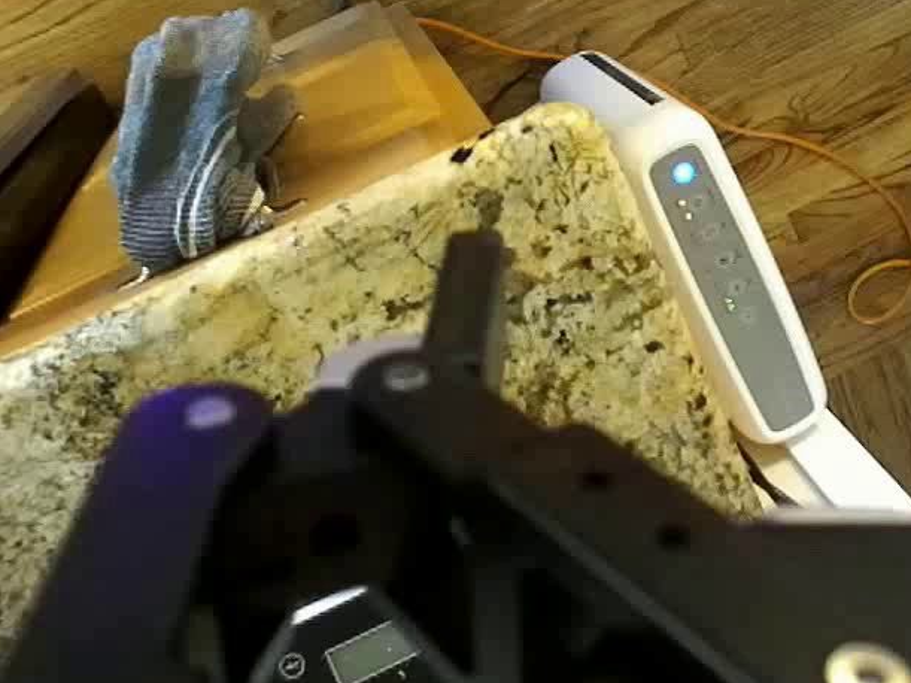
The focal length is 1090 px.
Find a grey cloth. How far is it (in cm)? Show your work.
Position in the image: (191, 127)
Edges: (113, 154), (280, 131)
Apparent size = sqrt((280 - 113)^2 + (154 - 131)^2) = 169 px
Physical size ≈ 11.0 cm
Depth = focal length * physical size / apparent size = 1090 * 11.0 / 169 = 70.9 cm
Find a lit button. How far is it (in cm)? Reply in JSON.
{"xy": [685, 175], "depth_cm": 114.4}
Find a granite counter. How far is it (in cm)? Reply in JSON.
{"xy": [595, 276], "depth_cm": 63.1}
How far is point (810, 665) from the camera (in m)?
0.070
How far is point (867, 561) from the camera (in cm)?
9.2
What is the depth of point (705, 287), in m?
1.189
